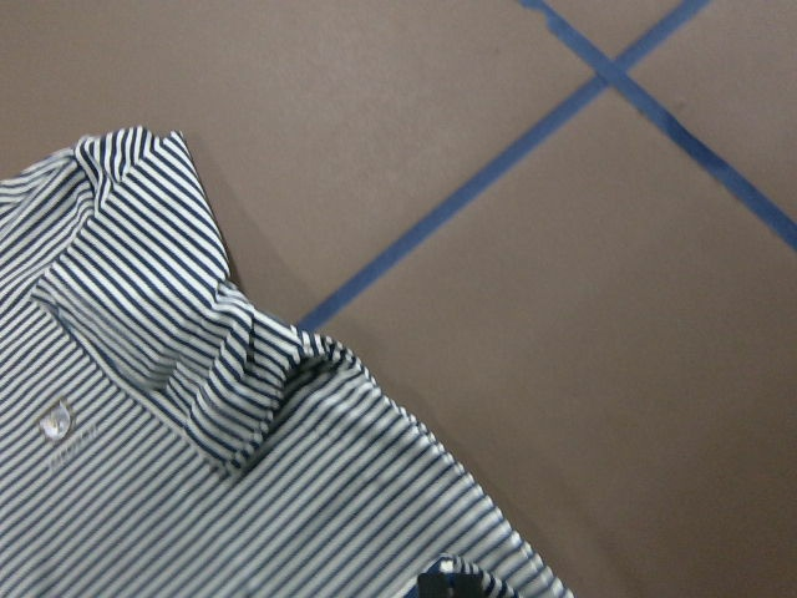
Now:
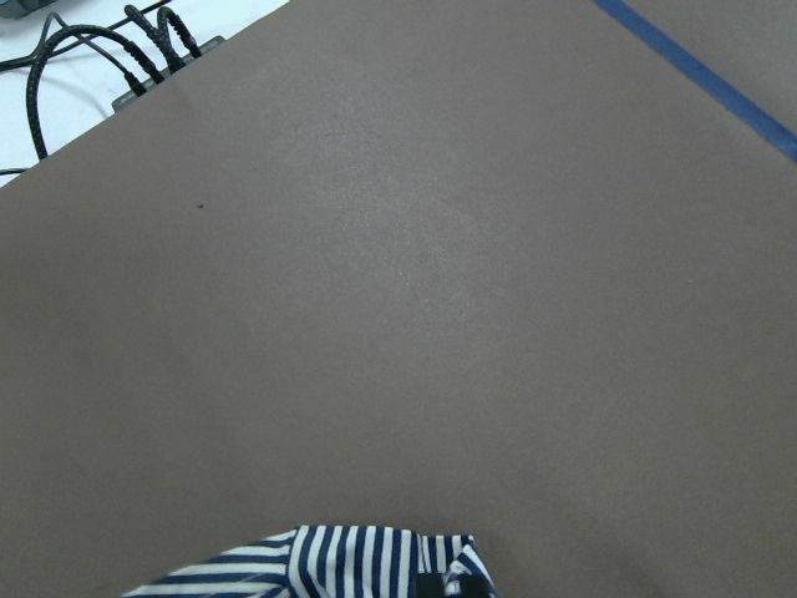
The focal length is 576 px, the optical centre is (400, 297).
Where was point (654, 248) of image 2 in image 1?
out of view
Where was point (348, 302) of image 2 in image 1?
[128, 24]
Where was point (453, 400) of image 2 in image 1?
[185, 71]
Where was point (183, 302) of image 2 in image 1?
[30, 37]
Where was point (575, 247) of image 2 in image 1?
out of view
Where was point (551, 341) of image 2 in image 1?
[245, 32]
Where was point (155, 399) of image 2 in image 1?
[14, 93]
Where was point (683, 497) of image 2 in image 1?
[305, 106]
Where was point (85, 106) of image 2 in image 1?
out of view
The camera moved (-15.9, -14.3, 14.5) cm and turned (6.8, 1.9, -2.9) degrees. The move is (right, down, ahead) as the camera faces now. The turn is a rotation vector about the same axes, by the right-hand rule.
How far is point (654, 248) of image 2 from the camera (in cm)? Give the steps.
In image 1: out of view, so can't triangulate
Depth by eye ≈ 23.3 cm
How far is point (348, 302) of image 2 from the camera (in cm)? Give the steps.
In image 1: (128, 24)
Lens distortion: small
Corrected for the turn = (128, 24) rotated by (-6.8, -1.9, 2.9) degrees = (130, 87)
Disparity in x = 130 − 348 = -218 px
Pixels from centre = 130 − 400 = -270 px
Depth = (focal length × move right − pixels from centre × move ahead) / disparity = (576 × (-15.9) − (-270) × 14.5) / (-218) = (-9158.4 − (-3915)) / (-218) = -5243.4 / (-218) = 24.1 cm
